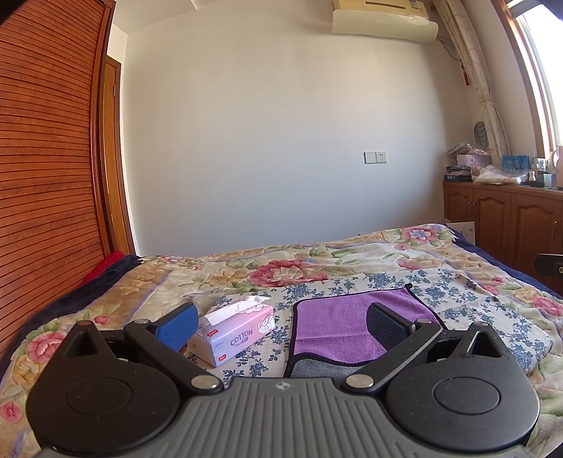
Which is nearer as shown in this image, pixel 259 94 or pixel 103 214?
pixel 103 214

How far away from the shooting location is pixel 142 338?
0.260ft

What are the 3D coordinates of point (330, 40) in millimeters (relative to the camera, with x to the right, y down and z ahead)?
(351, -1529, 1508)

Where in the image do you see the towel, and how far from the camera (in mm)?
(338,317), 506 mm

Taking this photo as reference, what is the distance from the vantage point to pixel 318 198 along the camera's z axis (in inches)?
71.01

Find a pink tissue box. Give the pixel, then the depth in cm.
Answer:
[236,331], 41.1 cm

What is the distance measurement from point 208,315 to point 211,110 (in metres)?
1.706

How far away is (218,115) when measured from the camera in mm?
1666

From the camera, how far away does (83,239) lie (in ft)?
2.435

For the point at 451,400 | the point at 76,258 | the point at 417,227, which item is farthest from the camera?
the point at 417,227

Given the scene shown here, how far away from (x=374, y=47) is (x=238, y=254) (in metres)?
1.843

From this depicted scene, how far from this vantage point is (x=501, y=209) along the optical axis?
1.111 metres

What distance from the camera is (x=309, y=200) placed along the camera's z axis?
180.8cm

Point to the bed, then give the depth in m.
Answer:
(106, 303), 0.607 m

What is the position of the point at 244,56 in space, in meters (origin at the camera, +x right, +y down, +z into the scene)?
(-0.293, -1.379, 1.550)

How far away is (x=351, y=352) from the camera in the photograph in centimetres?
38.5

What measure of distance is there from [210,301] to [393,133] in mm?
1711

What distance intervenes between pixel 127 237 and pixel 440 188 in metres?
2.452

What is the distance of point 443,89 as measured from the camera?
1558mm

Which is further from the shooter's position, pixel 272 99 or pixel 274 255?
pixel 272 99
